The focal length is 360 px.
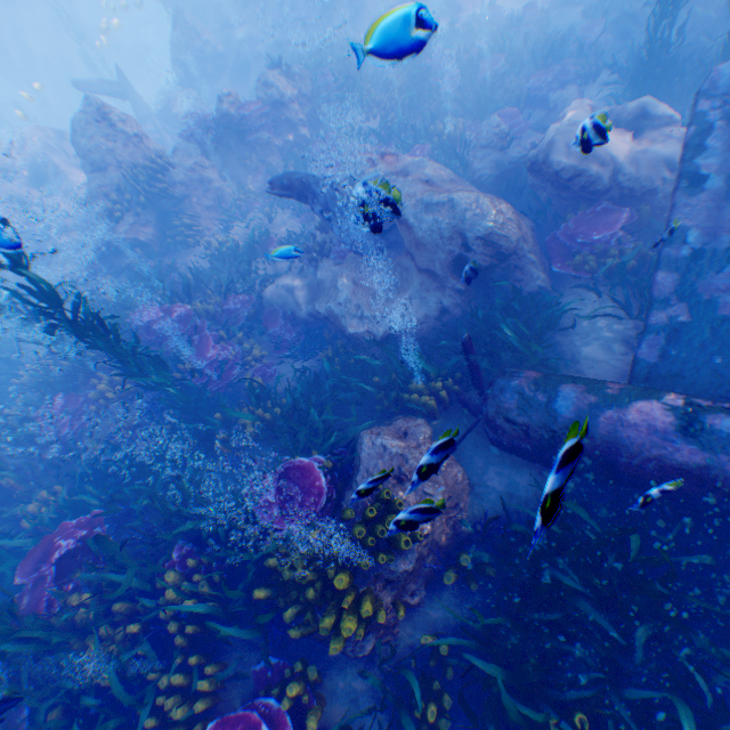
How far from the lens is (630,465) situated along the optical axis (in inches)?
181

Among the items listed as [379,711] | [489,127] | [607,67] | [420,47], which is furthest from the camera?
[607,67]

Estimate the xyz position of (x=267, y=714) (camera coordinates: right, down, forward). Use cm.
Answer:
(-112, 401, 418)

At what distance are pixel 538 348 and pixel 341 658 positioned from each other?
5576mm

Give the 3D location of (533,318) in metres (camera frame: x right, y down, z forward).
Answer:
(3.23, -0.89, 7.01)

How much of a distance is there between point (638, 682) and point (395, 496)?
3.29 m

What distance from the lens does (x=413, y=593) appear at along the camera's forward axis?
4816mm

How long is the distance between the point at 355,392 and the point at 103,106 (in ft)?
41.9

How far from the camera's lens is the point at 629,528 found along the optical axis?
4.18m

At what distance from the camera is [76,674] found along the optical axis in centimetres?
455

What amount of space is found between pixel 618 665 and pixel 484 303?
20.7ft

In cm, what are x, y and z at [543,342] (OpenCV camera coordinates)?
(321, -40, 656)

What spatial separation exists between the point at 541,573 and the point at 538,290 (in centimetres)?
517

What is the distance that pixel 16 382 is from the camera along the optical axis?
10922 mm

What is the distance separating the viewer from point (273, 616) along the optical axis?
4.92m

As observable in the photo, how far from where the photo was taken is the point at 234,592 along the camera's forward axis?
4.80 m

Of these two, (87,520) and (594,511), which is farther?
(87,520)

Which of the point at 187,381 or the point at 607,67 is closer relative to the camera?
the point at 187,381

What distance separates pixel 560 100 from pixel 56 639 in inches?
668

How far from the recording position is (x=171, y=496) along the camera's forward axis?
22.1 feet

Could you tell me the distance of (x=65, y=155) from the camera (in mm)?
16188

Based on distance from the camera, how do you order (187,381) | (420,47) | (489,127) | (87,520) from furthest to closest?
(489,127)
(187,381)
(87,520)
(420,47)

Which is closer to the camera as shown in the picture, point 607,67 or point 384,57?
point 384,57
